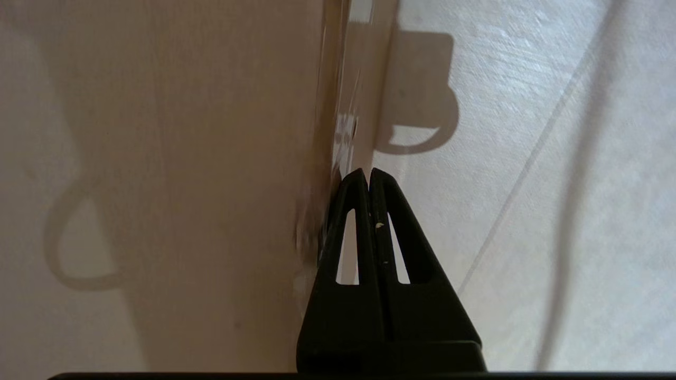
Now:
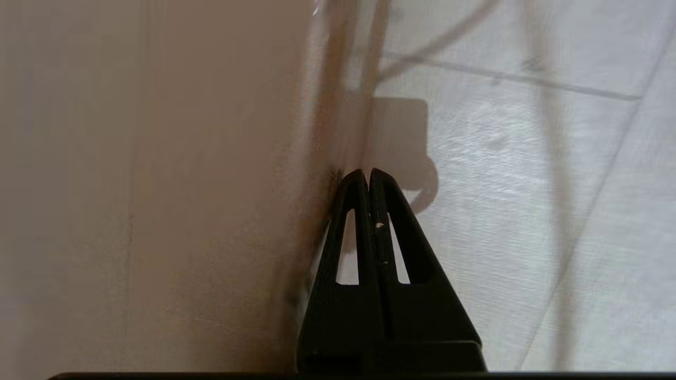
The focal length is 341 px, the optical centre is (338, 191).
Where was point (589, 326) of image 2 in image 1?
[644, 104]
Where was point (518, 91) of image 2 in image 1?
out of view
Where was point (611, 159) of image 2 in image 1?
out of view
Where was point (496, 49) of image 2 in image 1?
out of view
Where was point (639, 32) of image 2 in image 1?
out of view
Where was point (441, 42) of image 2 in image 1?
out of view
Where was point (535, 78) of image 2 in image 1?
out of view
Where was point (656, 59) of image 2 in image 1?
out of view
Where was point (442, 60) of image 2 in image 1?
out of view
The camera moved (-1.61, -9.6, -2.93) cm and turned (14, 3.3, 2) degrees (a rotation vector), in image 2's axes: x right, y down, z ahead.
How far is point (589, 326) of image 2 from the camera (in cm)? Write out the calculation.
In image 1: (644, 104)
Lens distortion: small
Corrected for the turn = (644, 104) rotated by (-14, -3.3, -2) degrees = (599, 182)
Shift in y = 182 − 326 = -144 px
Pixels from centre = 182 − 191 = -9 px
Depth = (focal length × move down − pixels from centre × move ahead) ÷ shift = (341 × (-9.6) − (-9) × (-2.93)) ÷ (-144) = (-3273.6 − 26.37) ÷ (-144) = -3299.97 ÷ (-144) = 22.9 cm
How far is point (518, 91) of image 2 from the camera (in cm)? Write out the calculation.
In image 1: out of view, so can't triangulate
Depth by eye ≈ 18.9 cm
